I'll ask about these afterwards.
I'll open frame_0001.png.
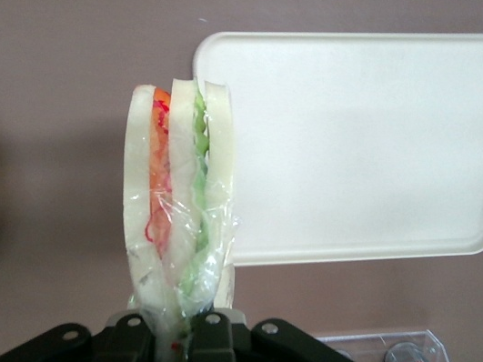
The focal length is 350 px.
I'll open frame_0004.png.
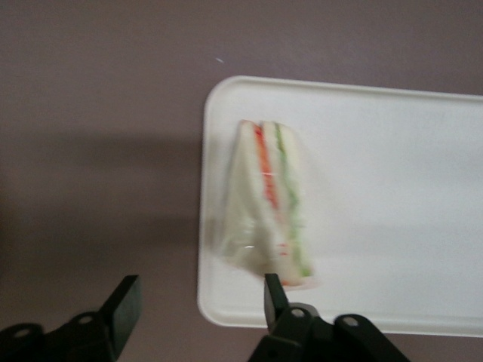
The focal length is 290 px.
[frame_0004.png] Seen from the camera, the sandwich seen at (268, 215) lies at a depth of 10 inches.
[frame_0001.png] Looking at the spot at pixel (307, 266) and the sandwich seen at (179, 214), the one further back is the spot at pixel (307, 266).
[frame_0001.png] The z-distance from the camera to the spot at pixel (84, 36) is 14 inches.
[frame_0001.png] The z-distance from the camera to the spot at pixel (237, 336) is 4 inches.
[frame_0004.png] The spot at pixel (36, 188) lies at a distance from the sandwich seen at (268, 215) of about 9 inches.
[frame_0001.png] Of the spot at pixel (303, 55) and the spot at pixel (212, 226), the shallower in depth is the spot at pixel (212, 226).
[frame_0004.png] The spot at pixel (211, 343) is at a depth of 14 inches.
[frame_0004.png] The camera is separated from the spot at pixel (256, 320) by 13 inches.
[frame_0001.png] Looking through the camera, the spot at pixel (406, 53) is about 15 inches away.
